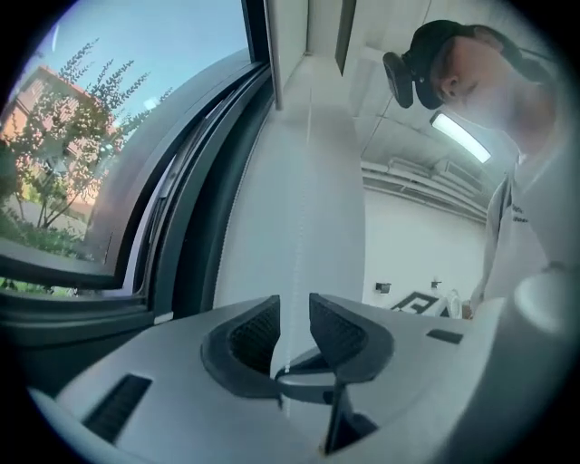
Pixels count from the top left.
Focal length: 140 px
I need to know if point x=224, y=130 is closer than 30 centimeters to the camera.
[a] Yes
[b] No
a
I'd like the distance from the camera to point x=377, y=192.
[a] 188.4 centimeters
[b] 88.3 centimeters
a
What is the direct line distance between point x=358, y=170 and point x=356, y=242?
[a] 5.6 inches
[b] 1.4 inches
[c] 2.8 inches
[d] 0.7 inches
a
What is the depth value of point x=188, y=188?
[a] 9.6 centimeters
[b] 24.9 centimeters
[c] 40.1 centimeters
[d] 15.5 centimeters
d
